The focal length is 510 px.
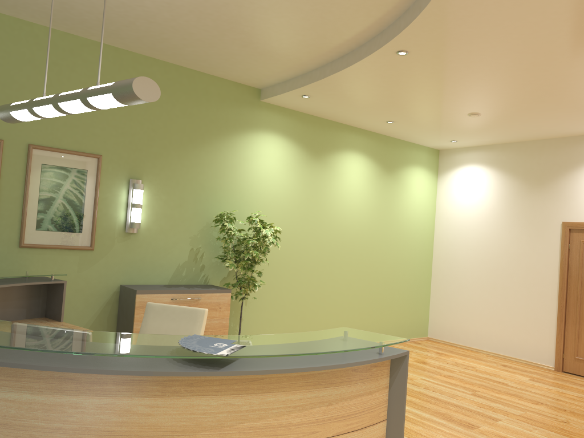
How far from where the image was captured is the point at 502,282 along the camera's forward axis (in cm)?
788

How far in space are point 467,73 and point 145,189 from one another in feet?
11.8

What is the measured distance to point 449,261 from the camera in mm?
8649

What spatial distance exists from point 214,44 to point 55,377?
3961mm

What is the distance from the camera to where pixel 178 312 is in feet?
12.2

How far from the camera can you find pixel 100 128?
5.29 meters

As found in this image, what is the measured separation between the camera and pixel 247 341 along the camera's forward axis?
228 cm

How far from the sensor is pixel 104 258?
5336mm

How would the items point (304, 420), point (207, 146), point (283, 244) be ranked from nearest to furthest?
point (304, 420) → point (207, 146) → point (283, 244)

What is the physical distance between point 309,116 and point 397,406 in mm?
5102

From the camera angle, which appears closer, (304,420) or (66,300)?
(304,420)

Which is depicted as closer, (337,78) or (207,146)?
(337,78)

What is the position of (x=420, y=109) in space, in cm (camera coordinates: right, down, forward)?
(163, -139, 643)

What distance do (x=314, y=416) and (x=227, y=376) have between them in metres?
0.47

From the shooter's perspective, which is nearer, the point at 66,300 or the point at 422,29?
the point at 422,29

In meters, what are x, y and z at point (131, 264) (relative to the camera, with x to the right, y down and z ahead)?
(-1.75, 0.50, 5.52)

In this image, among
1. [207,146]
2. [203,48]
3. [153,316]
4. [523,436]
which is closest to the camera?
[153,316]

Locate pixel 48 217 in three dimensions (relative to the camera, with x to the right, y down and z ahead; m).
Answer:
(-2.40, -0.02, 4.99)

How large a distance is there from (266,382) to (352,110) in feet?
16.8

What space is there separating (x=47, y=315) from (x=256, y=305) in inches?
104

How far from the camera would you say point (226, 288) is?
606 centimetres

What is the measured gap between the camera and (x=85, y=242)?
17.1ft

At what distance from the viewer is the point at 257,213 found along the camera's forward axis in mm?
6025
